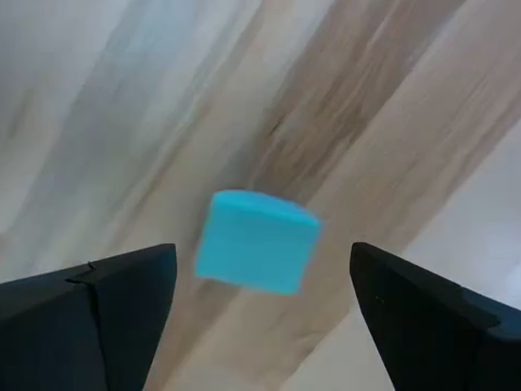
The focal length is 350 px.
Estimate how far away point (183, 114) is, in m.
0.12
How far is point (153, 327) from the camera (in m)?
0.09
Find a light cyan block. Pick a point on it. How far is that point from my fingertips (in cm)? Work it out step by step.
Where the fingertips would meet: at (264, 260), depth ≈ 11.0 cm
Light cyan block: at (257, 241), depth ≈ 11.6 cm
Forward = object depth − fingertip depth = 11.6 − 11.0 = 0.6 cm
Right of the fingertips ≈ -0.1 cm
Down from the fingertips ≈ -0.5 cm
Distance = √(forward² + right² + down²) = √(0.6² + (-0.1)² + (-0.5)²) = 0.8 cm
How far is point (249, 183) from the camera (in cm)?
13.0
